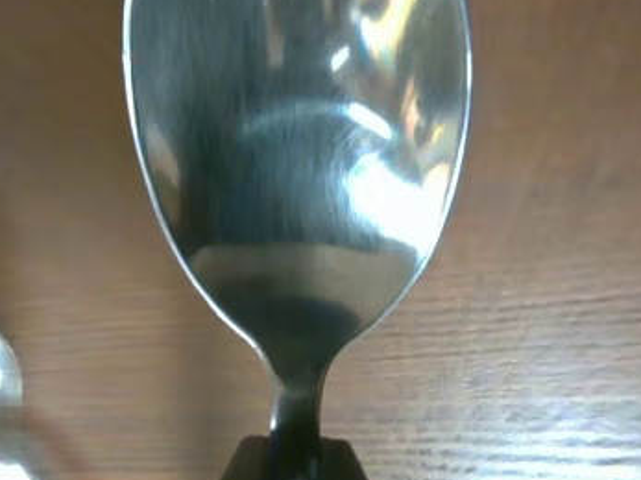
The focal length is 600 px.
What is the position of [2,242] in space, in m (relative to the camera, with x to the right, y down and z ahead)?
(-0.084, 0.001, 0.154)

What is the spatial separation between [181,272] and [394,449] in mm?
73

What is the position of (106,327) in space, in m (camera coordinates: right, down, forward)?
(-0.057, 0.023, 0.156)

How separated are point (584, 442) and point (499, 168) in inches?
2.93

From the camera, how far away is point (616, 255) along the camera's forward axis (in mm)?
150

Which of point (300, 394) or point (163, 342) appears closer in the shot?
point (300, 394)

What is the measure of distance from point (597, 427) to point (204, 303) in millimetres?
106

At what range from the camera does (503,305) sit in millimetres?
153

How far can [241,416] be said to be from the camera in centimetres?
15.9

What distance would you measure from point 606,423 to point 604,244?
0.047 meters

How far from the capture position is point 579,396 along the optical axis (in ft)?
0.509

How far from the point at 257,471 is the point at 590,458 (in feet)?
0.376

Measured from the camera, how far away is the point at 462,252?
0.495 ft

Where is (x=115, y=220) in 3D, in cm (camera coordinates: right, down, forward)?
(-5.3, -0.5, 15.2)

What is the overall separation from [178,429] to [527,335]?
0.095m

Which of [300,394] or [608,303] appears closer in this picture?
[300,394]

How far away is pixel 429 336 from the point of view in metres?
0.154

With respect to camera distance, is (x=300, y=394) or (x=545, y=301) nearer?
(x=300, y=394)

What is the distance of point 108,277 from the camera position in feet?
0.506

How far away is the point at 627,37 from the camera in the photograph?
0.143 meters

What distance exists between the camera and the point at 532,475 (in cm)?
15.9
